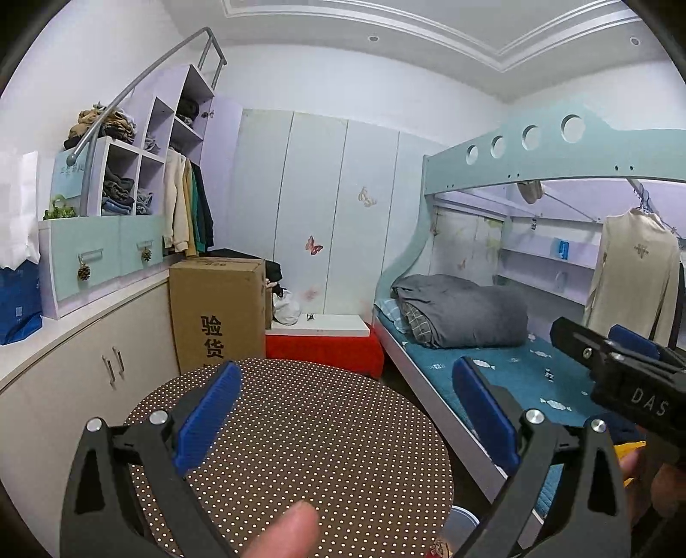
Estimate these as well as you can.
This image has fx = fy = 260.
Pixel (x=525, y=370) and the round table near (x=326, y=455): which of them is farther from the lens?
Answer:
pixel (x=525, y=370)
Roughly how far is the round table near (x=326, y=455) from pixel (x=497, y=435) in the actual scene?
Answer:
approximately 0.4 m
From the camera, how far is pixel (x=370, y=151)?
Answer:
approximately 1.7 m
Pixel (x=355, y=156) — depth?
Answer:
approximately 1.7 m
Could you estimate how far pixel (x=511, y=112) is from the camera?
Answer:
approximately 1.9 m
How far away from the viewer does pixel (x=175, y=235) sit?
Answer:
approximately 1.1 m
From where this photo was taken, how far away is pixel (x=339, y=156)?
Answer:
approximately 1.7 m
